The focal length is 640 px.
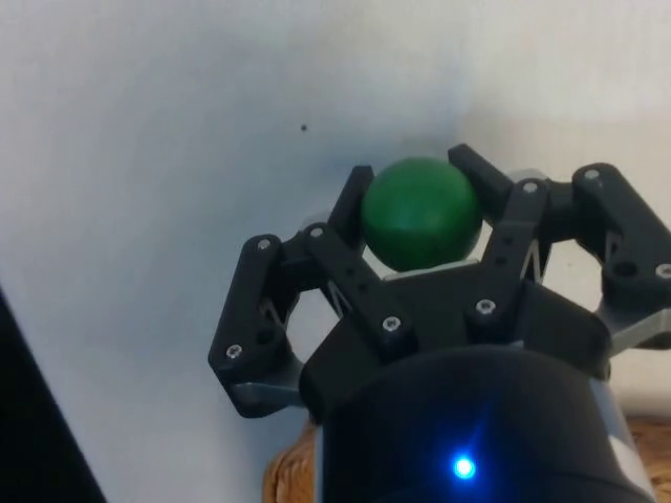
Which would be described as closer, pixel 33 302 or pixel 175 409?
pixel 33 302

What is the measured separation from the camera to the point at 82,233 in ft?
1.064

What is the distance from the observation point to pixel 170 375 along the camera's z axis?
0.394 m

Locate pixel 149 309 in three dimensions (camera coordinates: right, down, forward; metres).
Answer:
(-0.105, 0.026, 0.358)

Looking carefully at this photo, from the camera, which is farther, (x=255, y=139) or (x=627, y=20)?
(x=255, y=139)

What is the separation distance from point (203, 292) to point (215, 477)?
0.185 meters

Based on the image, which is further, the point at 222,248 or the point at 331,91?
the point at 222,248

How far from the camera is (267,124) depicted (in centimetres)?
27.6

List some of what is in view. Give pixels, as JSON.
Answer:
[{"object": "ball", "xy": [421, 213]}]

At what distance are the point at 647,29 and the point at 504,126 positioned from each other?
62mm

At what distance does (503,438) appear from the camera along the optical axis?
104 millimetres

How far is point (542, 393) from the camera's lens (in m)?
0.112

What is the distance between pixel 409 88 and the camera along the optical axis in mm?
261

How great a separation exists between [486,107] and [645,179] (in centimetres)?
8.0

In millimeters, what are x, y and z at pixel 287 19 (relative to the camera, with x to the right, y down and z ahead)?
(-19, -94, 246)

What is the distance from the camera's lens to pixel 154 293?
34.9 centimetres

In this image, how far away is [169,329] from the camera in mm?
367

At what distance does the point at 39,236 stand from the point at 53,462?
213 millimetres
